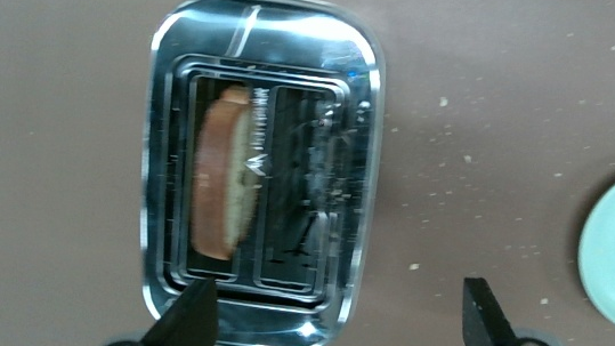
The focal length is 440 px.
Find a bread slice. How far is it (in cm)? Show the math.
Location: (224, 185)
Endpoints: (220, 258), (232, 87)
Apparent span = √((232 − 220)² + (258 − 87)²) = 171 px
Actual span ≈ 10.7 cm
Depth = focal length × actual span / apparent span = 440 × 10.7 / 171 = 27.5 cm
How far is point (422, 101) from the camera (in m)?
0.462
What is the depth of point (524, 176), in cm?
47.2
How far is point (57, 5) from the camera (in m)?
0.456
